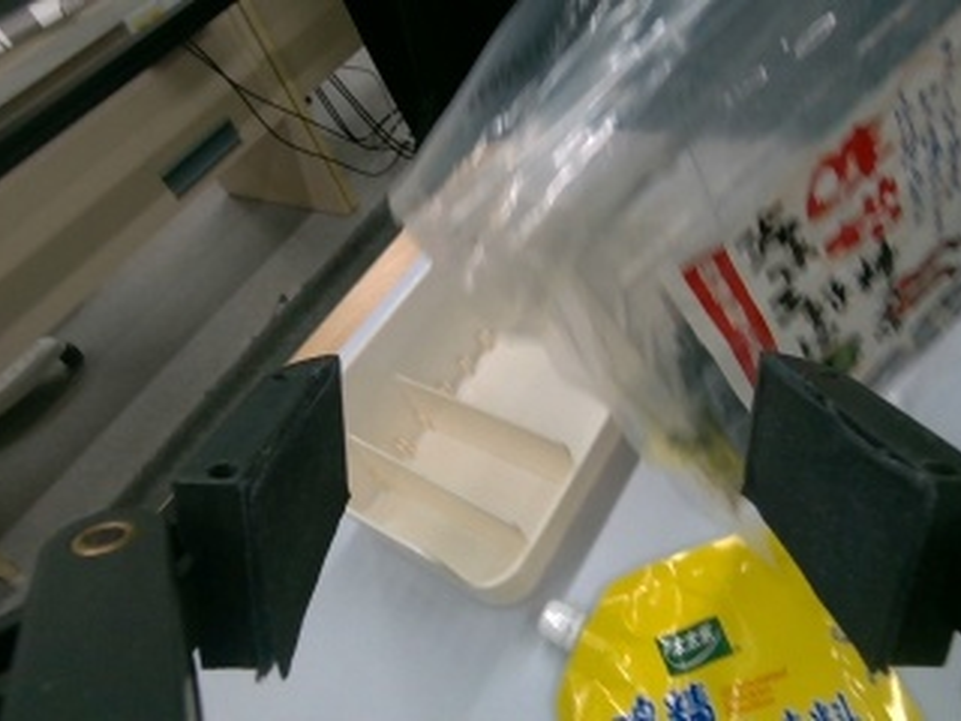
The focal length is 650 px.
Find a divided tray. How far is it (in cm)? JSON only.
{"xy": [475, 464], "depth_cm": 41.6}
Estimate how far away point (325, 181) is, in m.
1.722
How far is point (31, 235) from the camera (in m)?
1.216
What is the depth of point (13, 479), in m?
1.509
